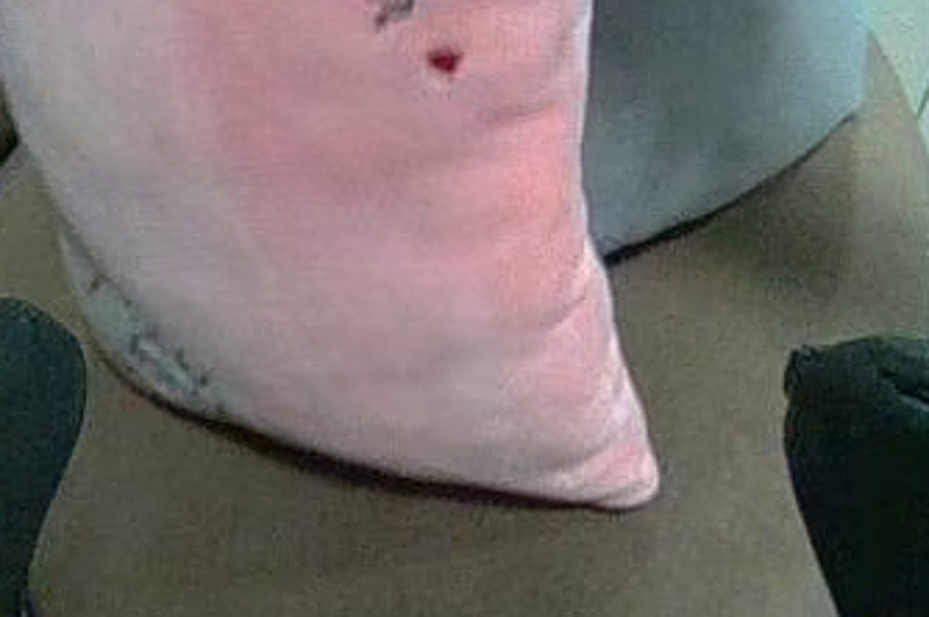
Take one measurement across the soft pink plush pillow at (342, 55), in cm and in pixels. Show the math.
True size ≈ 18.8 cm
Endpoints: (3, 71), (584, 45)
Size in the image = sqrt((584 - 3)^2 + (71 - 45)^2) = 582 px
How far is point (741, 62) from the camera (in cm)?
47.9
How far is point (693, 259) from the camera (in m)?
0.551
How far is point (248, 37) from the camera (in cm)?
31.9
